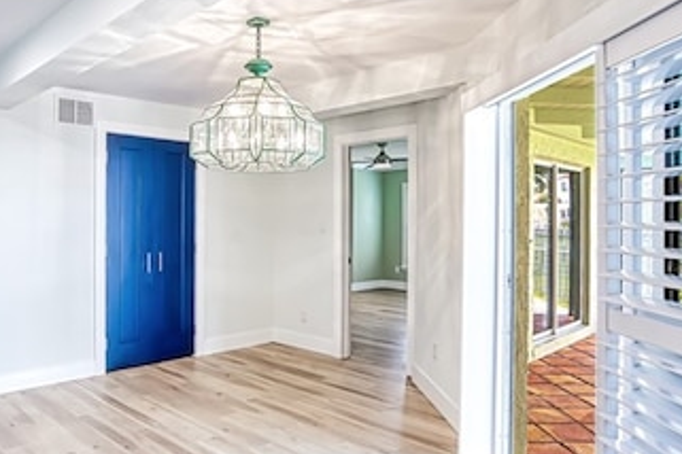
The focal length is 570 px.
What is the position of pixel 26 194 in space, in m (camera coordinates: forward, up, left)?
(4.13, 0.26, 2.46)

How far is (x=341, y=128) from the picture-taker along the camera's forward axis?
5.34m

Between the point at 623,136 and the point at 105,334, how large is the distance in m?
4.14

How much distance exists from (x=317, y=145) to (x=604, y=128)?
67.8 inches

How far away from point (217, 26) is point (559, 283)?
16.2 feet

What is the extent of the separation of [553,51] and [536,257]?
3949 mm

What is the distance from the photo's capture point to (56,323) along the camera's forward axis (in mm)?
4303

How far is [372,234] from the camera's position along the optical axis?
11.1 meters

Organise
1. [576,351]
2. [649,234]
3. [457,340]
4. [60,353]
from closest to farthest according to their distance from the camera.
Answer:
[649,234]
[457,340]
[60,353]
[576,351]

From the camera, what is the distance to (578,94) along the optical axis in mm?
4952

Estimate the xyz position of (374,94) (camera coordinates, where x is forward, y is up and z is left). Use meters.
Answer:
(3.98, 0.92, -0.21)

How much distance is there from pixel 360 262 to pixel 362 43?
761cm

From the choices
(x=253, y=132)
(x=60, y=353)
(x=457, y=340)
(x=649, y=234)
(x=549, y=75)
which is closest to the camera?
(x=649, y=234)

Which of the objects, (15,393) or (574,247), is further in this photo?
(574,247)

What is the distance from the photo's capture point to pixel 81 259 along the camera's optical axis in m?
4.46

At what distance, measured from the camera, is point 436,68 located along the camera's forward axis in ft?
11.9

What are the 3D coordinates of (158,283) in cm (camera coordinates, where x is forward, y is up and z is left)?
(504, -52, 170)

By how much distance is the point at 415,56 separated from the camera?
370 cm

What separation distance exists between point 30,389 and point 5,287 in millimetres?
814

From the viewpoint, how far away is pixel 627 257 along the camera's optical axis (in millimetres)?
1956

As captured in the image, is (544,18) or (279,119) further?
(279,119)

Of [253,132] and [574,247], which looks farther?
[574,247]

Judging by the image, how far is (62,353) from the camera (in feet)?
14.3
